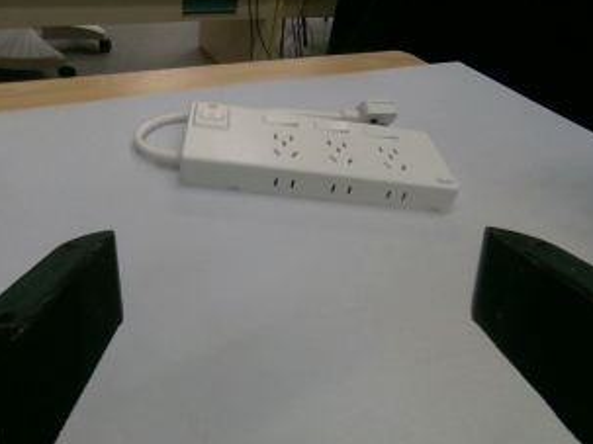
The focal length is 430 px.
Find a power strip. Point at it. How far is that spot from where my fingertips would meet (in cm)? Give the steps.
Where the fingertips would meet: pixel (287, 253), depth: about 11.4 cm
Power strip: pixel (261, 151), depth: about 31.9 cm
Forward = object depth - fingertip depth = 31.9 - 11.4 = 20.5 cm
Right of the fingertips: about -0.2 cm
Down from the fingertips: about -6.3 cm
Total distance = sqrt(forward^2 + right^2 + down^2) = sqrt(20.5^2 + (-0.2)^2 + (-6.3)^2) = 21.4 cm
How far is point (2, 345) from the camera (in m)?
0.061
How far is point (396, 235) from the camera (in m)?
0.309
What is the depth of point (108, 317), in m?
0.094
